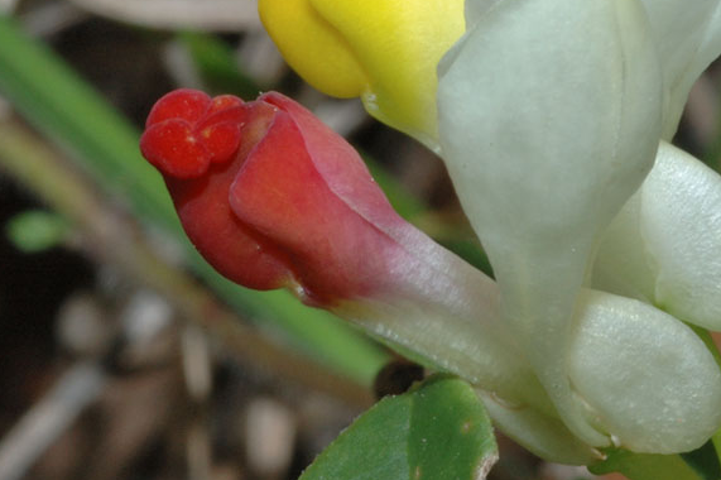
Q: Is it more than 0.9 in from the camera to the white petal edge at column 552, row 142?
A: Yes.
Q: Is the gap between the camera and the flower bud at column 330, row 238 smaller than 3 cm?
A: No.
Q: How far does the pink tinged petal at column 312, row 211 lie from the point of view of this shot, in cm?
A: It's roughly 4.6 cm from the lens.
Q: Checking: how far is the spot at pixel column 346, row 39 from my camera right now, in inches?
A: 1.9 in or so.
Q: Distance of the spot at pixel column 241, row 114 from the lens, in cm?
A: Estimated at 4.7 cm.
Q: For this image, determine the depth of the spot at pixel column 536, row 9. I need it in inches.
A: Depth: 1.6 in.
